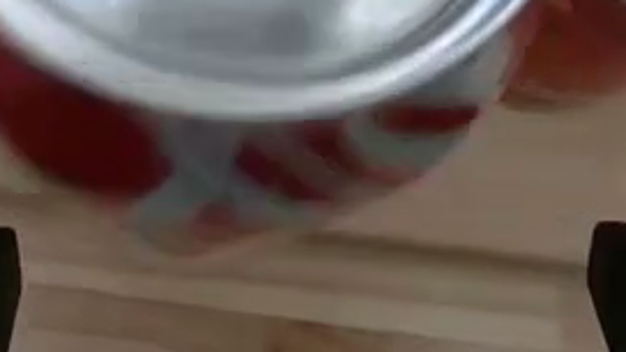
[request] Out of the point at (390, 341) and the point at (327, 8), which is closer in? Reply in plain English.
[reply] The point at (390, 341) and the point at (327, 8) differ in depth, and the closer of them is the point at (327, 8).
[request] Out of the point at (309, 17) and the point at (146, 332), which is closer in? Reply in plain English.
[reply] The point at (309, 17) and the point at (146, 332) differ in depth, and the closer of them is the point at (309, 17).
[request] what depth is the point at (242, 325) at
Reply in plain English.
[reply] The camera is separated from the point at (242, 325) by 215 millimeters.
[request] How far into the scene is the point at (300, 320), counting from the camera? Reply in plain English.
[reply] In this image, the depth of the point at (300, 320) is roughly 219 millimeters.
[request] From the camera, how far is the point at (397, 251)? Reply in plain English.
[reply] Measured from the camera, the point at (397, 251) is 228 millimeters away.
